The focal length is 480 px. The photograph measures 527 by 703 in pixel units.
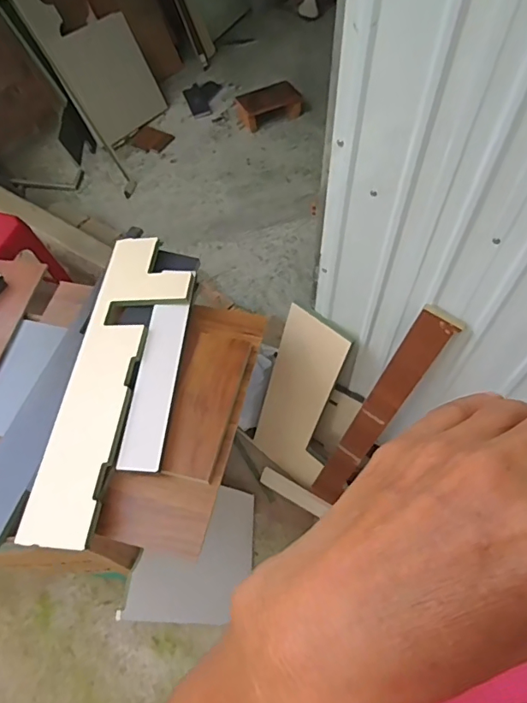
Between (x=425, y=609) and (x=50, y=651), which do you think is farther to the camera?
(x=50, y=651)

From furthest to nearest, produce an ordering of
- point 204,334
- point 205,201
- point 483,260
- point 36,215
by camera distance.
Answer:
1. point 205,201
2. point 36,215
3. point 204,334
4. point 483,260

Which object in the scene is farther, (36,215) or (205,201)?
(205,201)

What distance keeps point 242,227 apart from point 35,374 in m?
1.456

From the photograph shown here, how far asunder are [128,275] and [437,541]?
92.0 centimetres

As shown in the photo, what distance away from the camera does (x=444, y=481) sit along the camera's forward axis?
13.6 cm

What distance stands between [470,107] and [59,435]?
0.779 meters

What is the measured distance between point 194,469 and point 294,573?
0.671 m

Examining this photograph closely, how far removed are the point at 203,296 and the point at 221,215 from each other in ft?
1.972

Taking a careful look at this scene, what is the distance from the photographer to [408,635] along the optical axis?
12.3 centimetres

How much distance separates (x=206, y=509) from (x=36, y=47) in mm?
2230

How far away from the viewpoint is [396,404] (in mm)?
972

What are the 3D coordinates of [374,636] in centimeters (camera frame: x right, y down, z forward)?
(2.9, 7.4, 12.5)

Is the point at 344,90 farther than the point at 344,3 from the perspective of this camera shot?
Yes

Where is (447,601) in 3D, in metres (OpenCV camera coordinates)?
(0.046, 0.063, 0.121)

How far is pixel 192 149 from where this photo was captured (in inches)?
100.97

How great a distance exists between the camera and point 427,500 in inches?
5.30

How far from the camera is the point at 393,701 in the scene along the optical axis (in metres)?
0.122

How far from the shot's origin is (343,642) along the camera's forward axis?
12.7 centimetres

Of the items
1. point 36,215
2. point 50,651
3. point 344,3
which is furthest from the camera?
point 36,215

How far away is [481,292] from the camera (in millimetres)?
738

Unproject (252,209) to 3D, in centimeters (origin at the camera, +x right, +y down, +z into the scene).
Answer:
(-5.0, -66.0, 225.7)

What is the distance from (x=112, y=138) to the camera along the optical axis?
8.488 feet
